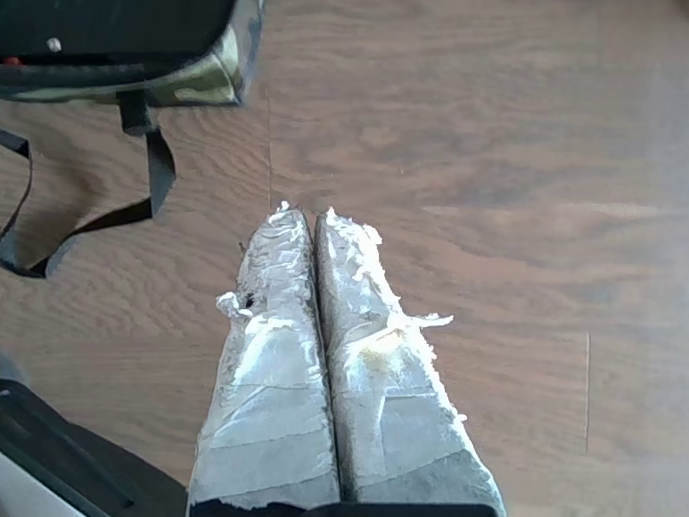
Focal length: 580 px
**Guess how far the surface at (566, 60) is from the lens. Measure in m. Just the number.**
0.598

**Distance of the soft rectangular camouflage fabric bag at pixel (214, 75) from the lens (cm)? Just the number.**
44.8

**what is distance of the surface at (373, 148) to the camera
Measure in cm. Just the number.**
58.7

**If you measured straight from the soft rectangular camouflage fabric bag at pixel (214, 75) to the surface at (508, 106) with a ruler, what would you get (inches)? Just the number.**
11.8

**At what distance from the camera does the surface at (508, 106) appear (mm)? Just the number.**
595

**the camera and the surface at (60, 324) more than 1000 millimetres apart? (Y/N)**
N

